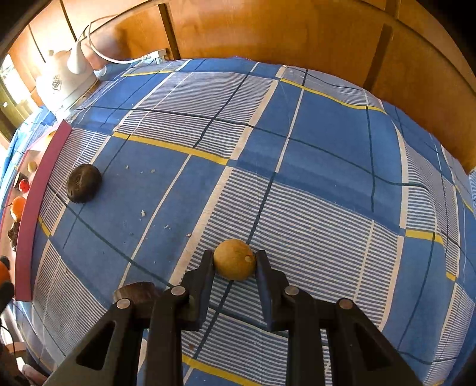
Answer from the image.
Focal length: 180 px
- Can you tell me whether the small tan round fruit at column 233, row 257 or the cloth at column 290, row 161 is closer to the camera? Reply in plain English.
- The small tan round fruit is closer to the camera.
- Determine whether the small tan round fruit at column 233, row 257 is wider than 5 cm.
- no
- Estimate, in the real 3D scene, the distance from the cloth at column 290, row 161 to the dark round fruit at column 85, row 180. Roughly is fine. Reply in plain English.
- approx 20 cm
